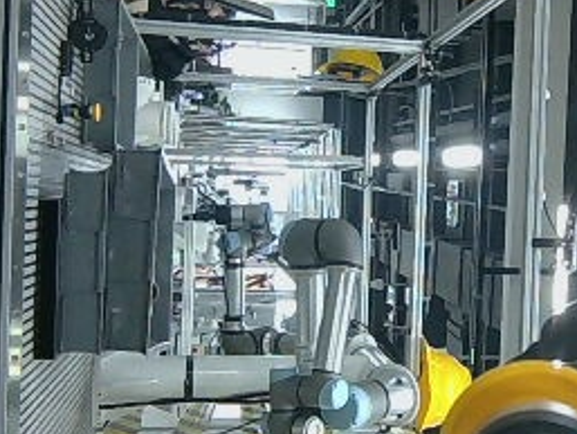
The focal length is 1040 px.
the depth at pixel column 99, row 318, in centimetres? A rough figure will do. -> ~204 cm.
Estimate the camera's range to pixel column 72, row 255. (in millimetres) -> ~2030 mm.
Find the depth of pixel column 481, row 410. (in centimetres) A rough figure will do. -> ~19 cm.
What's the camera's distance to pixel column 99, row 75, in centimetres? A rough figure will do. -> ~248 cm.
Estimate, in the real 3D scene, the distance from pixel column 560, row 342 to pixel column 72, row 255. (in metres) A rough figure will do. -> ~1.72 m.
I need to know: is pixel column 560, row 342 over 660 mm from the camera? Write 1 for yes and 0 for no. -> 0
